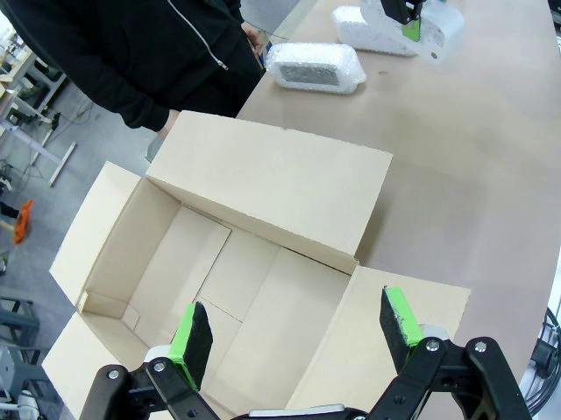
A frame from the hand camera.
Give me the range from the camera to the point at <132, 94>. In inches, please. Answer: 25.2
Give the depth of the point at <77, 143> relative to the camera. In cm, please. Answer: 254.0
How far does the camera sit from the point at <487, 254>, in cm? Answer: 35.1
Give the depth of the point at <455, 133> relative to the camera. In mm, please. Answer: 429
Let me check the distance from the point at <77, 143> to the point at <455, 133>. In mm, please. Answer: 3094
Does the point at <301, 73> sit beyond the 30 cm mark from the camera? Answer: yes
